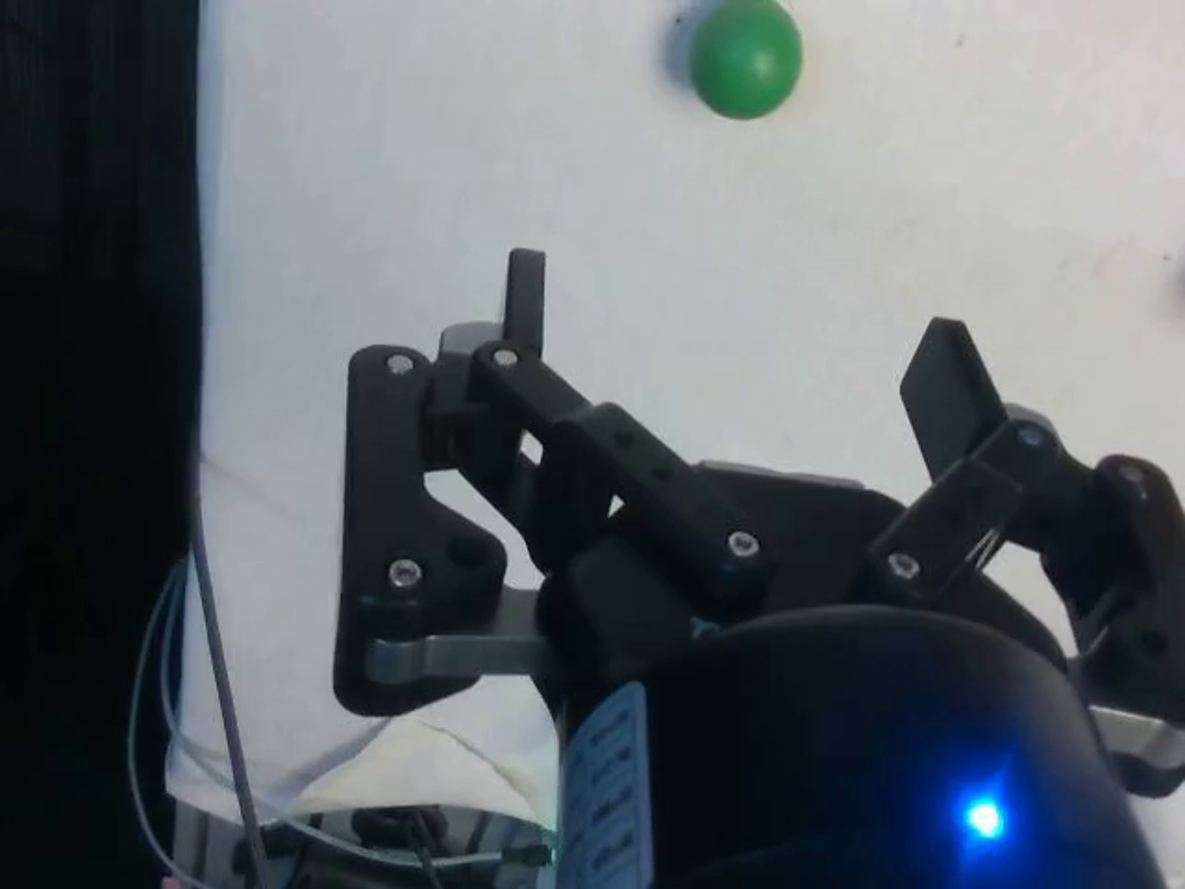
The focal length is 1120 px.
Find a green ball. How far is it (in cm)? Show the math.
Position in the image: (747, 47)
Edges: (691, 59), (800, 59)
Apparent span = 800 - 691 = 109 px
Actual span ~ 4.1 cm
Distance = focal length * actual span / apparent span = 1120 * 4.1 / 109 = 42.1 cm
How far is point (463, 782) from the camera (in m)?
0.772
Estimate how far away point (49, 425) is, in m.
1.171
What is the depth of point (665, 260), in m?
0.522
